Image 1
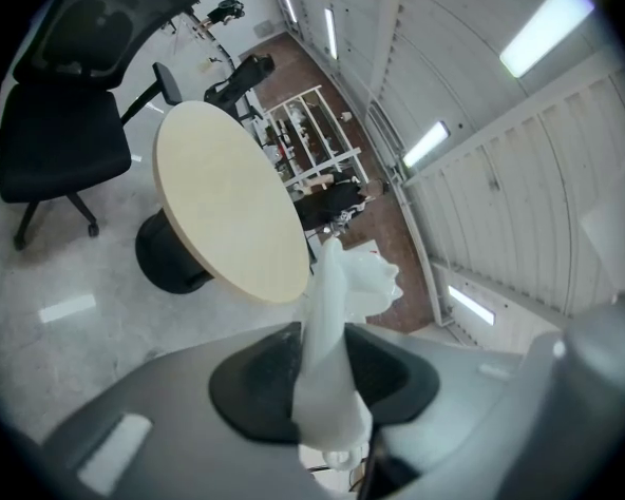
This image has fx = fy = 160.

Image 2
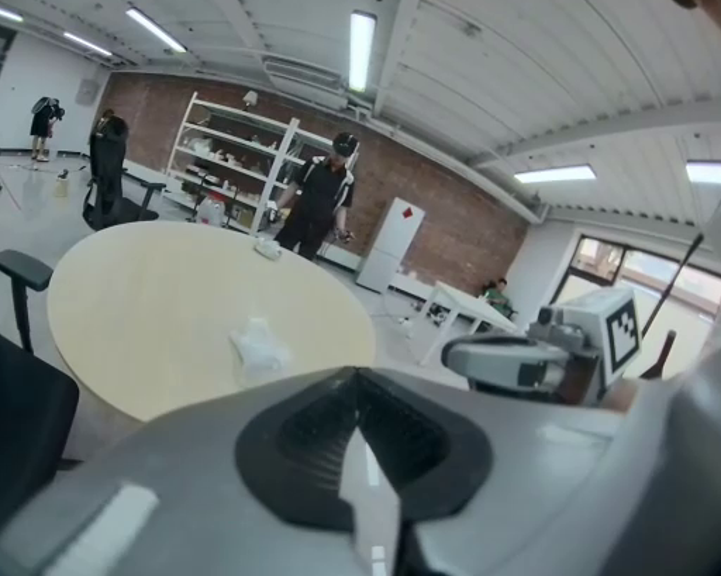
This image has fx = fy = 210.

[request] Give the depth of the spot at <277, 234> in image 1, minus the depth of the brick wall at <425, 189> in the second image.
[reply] -252 centimeters
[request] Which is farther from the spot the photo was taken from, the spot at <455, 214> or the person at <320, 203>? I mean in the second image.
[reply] the spot at <455, 214>
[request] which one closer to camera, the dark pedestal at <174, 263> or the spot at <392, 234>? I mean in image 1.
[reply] the dark pedestal at <174, 263>
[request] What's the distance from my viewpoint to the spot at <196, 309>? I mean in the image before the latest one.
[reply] 81 centimeters
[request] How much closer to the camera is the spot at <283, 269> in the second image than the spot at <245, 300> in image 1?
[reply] 48 centimeters
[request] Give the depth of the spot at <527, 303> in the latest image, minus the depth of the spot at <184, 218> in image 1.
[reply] 290 centimeters
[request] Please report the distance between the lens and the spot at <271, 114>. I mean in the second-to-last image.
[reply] 304 centimeters
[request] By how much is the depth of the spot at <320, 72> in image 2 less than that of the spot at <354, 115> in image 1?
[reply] 116 centimeters
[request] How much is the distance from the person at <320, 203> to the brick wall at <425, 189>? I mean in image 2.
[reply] 247 centimeters
